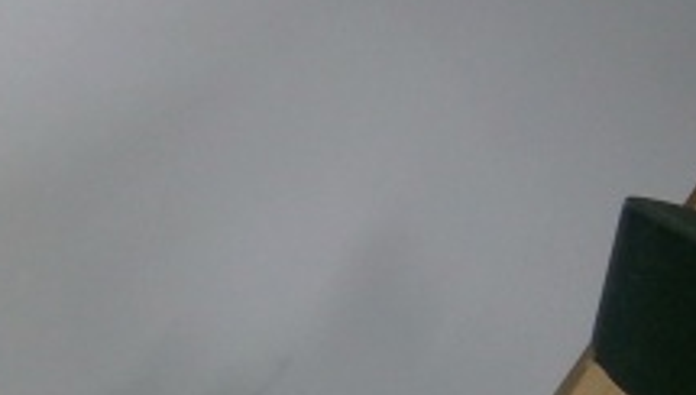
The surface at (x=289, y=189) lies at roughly 0.17 metres from the camera.
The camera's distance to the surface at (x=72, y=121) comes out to 0.17 metres.
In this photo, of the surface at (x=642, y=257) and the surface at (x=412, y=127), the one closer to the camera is the surface at (x=642, y=257).
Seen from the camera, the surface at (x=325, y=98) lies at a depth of 0.19 metres.
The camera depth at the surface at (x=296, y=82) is 0.19 metres.
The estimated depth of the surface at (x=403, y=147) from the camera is 0.18 metres.
